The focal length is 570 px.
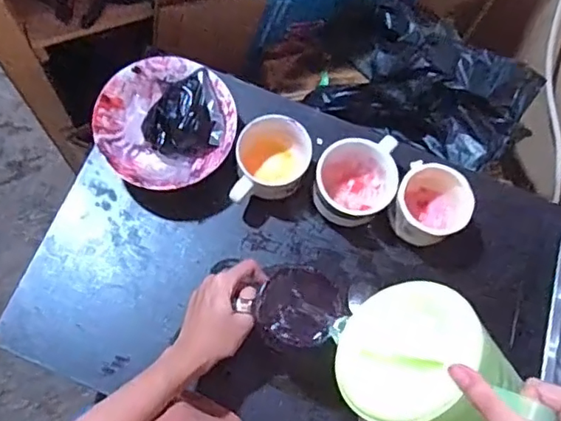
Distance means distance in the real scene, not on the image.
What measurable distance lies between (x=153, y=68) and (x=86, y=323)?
0.295 m

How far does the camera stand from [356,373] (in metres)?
0.416

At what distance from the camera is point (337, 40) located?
83.8cm

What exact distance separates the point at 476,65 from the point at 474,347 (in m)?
0.454

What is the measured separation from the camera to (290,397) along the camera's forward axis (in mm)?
595

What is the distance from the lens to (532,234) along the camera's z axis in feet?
2.157

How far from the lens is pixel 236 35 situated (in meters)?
0.762

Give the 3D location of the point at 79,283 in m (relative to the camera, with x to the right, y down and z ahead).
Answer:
(-0.222, 0.081, 0.616)

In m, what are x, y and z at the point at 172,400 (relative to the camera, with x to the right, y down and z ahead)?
(-0.094, 0.165, 0.488)

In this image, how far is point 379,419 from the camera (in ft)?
1.293

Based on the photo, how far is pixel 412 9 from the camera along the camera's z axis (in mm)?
786

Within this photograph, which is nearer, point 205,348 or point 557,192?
point 205,348

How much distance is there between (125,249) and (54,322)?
108 mm

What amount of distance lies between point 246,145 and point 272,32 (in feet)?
0.681

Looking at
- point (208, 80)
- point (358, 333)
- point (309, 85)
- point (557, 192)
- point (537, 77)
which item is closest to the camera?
point (358, 333)

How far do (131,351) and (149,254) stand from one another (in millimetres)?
107

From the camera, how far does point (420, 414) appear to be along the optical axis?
37.9 cm

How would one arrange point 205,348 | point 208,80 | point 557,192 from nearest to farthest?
1. point 205,348
2. point 208,80
3. point 557,192

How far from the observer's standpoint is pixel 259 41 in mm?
787

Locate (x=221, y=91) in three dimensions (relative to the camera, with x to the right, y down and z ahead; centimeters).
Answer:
(-6.6, -13.4, 63.5)

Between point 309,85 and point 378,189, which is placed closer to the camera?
point 378,189

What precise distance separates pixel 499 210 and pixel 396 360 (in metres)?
0.337
